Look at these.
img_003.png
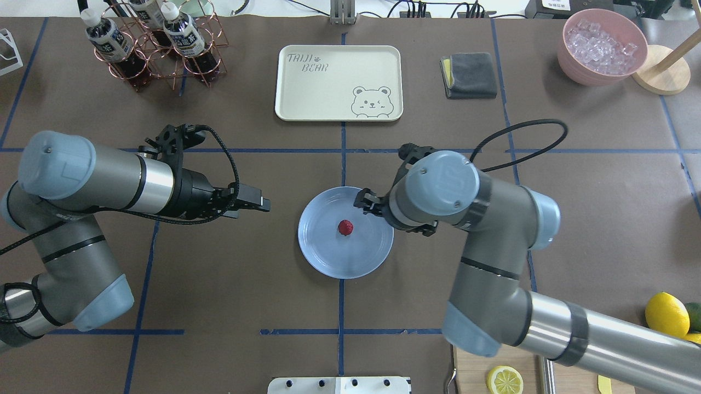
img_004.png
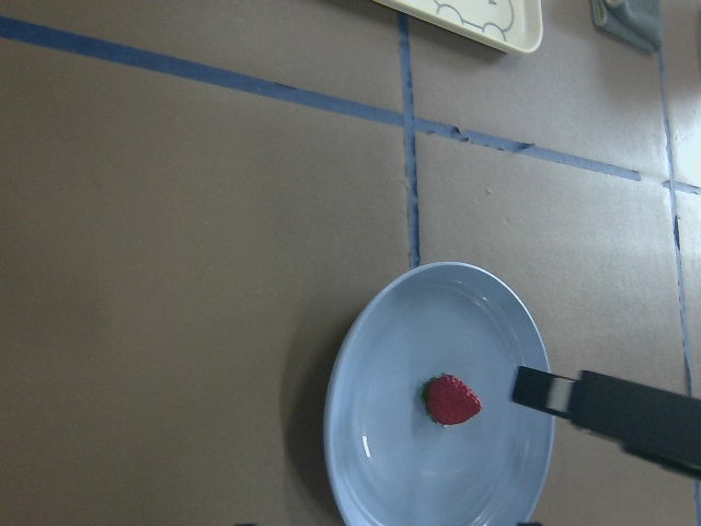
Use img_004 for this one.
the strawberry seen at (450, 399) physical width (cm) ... 3.1
